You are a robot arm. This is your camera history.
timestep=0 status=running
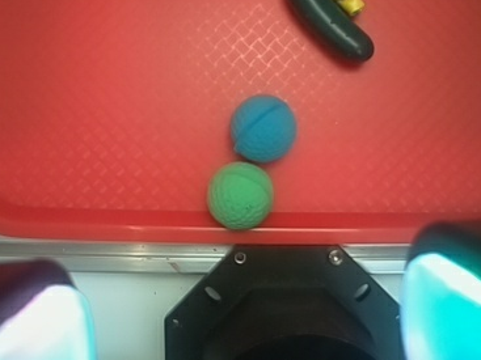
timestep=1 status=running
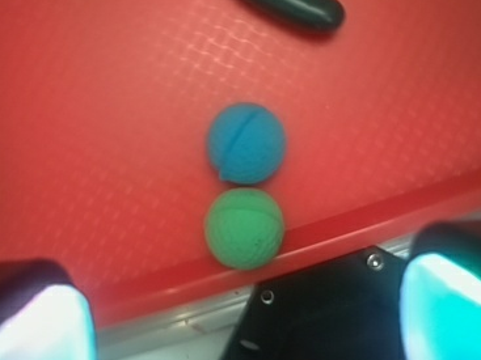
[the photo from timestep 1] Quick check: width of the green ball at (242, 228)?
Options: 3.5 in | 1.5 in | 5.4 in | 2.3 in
1.5 in
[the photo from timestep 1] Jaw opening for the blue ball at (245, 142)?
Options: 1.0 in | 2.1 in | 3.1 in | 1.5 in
1.5 in
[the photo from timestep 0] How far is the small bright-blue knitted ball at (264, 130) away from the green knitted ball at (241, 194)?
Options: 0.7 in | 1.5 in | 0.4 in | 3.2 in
1.5 in
